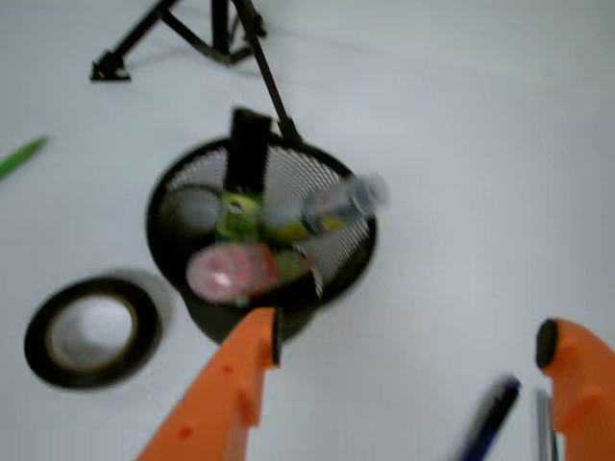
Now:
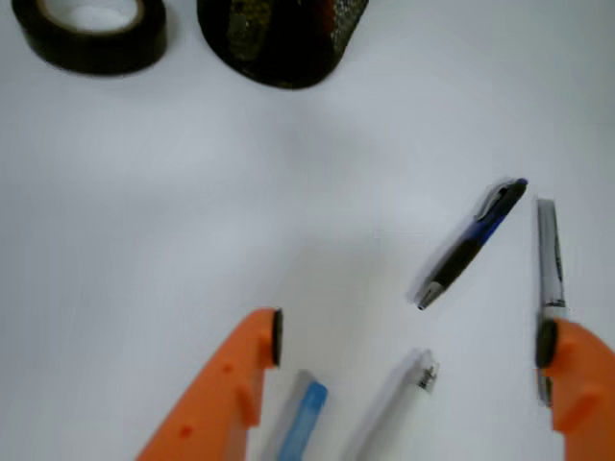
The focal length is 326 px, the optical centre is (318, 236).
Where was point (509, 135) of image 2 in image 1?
[505, 323]
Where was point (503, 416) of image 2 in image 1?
out of view
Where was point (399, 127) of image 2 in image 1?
[384, 358]
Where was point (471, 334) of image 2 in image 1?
out of view
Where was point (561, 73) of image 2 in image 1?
[561, 211]
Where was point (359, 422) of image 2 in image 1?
out of view
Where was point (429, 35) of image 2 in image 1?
[409, 228]
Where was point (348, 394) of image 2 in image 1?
out of view
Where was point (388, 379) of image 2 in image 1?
out of view
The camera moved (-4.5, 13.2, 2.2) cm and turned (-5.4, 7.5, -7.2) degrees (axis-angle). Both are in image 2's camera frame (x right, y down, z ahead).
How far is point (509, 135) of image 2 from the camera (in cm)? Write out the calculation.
Same point in image 1: (505, 323)
Lens distortion: small
Corrected for the turn = (505, 323) rotated by (5.4, -7.5, 7.2) degrees = (439, 305)
Shift in y = 305 - 135 = 170 px
Pixels from centre = 305 - 236 = 69 px
Depth = (focal length * move down - pixels from centre * move ahead) / shift = (326 * 13.2 - 69 * 2.2) / 170 = (4303.2 - 151.8) / 170 = 4151.4 / 170 = 24.4 cm
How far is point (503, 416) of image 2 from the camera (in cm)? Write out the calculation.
Same point in image 1: out of view, so can't triangulate
Depth by eye ~ 16.0 cm
